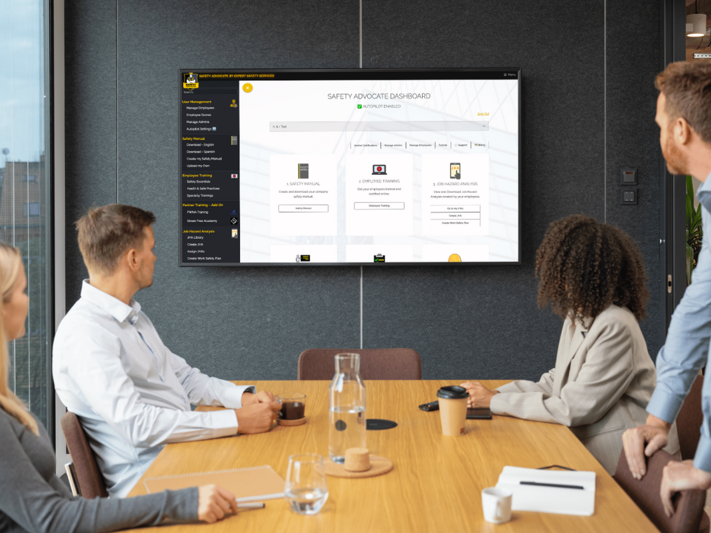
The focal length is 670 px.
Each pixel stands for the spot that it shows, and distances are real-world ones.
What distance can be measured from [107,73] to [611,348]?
3068 millimetres

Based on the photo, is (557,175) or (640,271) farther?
(557,175)

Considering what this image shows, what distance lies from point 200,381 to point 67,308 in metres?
1.84

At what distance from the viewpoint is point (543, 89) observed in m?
3.62

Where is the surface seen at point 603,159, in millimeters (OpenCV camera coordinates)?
(1351, -580, 3630)

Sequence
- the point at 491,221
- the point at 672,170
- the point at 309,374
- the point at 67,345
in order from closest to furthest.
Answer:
1. the point at 672,170
2. the point at 67,345
3. the point at 309,374
4. the point at 491,221

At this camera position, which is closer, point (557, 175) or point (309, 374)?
point (309, 374)

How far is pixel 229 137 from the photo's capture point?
360 centimetres

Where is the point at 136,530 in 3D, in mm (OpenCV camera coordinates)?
(-389, 469, 1198)

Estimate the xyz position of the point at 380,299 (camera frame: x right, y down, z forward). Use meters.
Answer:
(0.14, 0.18, 3.69)

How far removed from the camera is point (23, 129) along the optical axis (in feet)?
10.9

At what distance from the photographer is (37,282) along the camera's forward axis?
11.5 feet

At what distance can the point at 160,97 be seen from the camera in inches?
145

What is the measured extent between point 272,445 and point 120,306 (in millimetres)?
613

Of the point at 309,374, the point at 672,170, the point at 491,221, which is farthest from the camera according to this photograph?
the point at 491,221

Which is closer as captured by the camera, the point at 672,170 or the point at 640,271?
the point at 672,170

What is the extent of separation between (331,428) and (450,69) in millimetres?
2531

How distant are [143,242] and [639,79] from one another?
2831mm

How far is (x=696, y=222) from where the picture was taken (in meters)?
4.48

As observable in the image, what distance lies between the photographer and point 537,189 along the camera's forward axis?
3629 mm

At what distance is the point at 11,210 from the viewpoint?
3177 mm

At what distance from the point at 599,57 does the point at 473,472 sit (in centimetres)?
286

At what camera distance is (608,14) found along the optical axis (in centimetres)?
360
